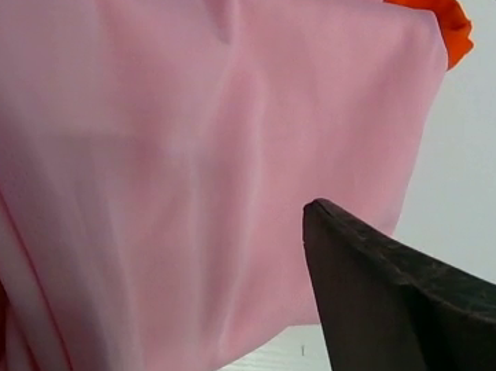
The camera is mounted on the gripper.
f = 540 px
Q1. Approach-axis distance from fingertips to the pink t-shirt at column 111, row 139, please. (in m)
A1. 0.013 meters

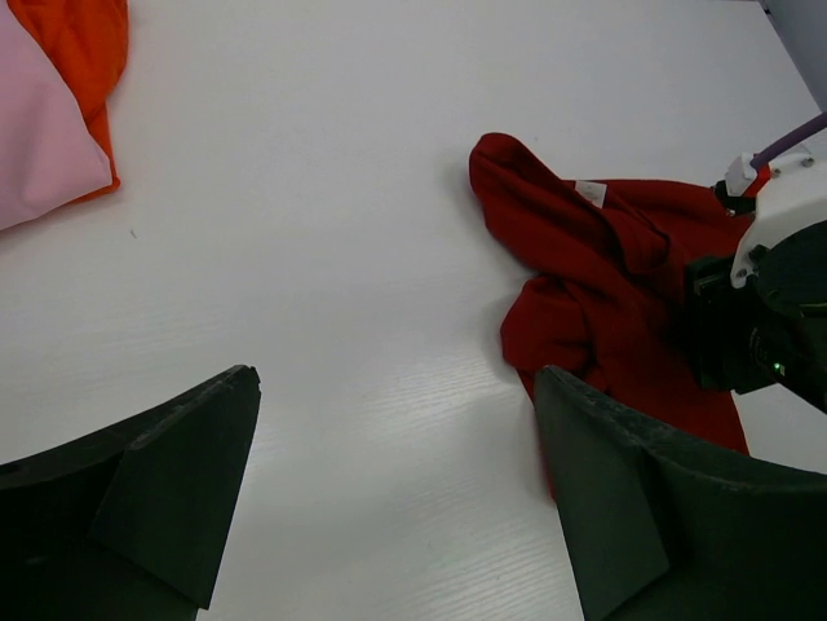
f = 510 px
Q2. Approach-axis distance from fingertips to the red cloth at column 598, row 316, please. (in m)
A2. 0.165 meters

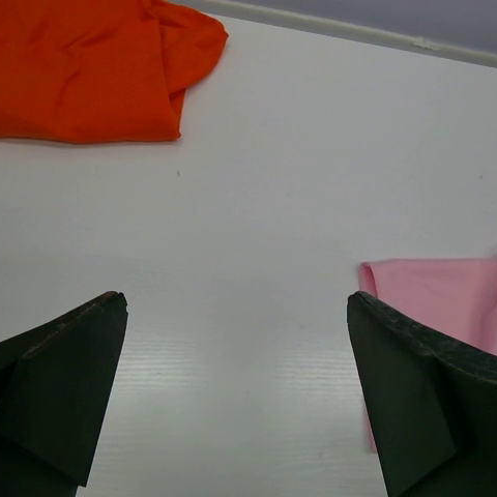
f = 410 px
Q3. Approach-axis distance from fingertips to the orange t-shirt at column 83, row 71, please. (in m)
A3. 0.323 meters

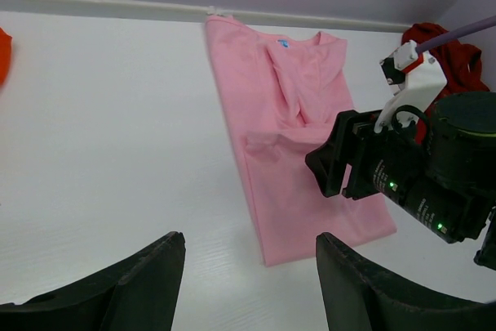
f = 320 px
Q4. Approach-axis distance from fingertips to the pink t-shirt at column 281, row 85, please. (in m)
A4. 0.368 meters

